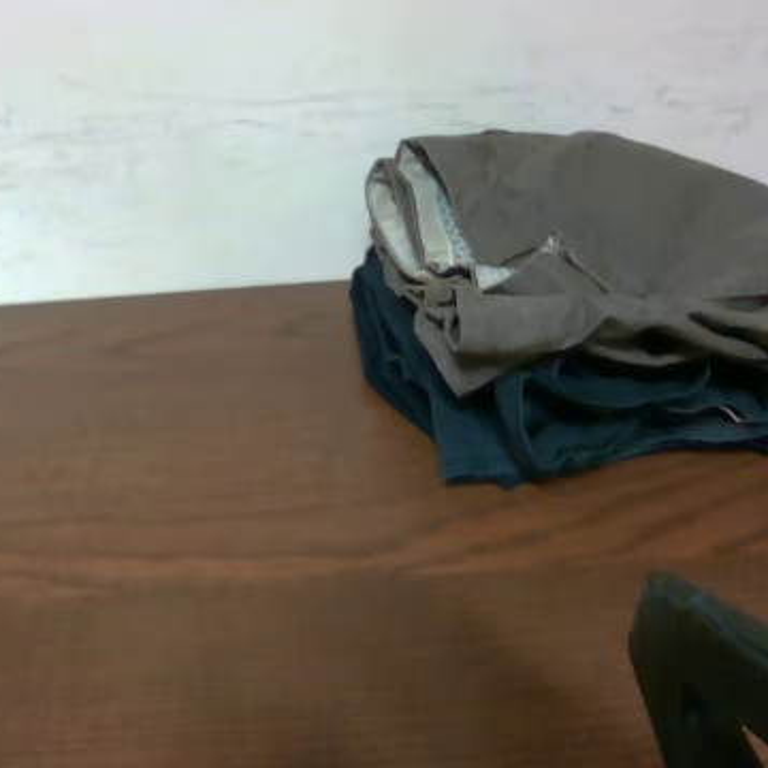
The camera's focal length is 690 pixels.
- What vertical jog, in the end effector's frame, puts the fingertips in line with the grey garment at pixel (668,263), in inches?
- Down by 1.4 in
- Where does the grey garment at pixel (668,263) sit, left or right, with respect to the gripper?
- Right
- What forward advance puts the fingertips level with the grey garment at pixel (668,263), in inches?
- 13.2 in
